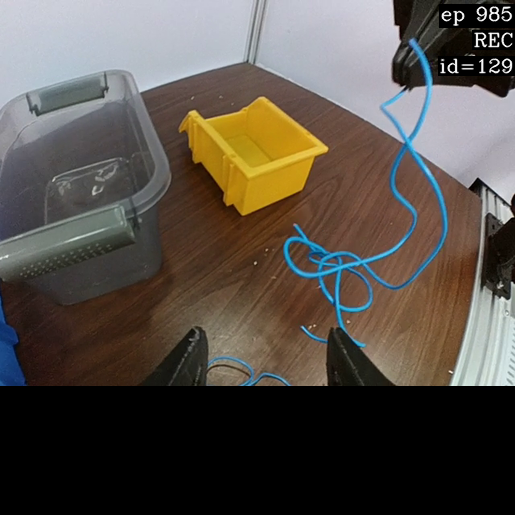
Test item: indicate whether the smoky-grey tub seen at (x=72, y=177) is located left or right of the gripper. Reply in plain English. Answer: Hmm, left.
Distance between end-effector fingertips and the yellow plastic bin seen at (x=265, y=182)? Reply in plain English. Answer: Around 8.7 inches, I'd say.
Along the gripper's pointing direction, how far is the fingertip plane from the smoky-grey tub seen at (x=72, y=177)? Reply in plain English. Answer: 9.4 inches more.
